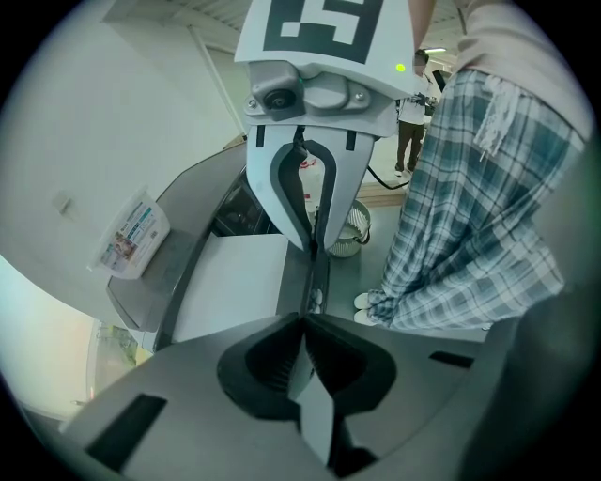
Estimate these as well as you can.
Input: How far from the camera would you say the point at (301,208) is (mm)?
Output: 130 millimeters
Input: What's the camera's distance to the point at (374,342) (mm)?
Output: 57 millimeters
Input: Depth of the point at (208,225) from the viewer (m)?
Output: 0.191 meters
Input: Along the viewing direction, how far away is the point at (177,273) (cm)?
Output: 15.1 centimeters
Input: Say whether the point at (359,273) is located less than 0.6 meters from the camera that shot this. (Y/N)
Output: N
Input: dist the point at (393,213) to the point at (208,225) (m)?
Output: 1.195 meters
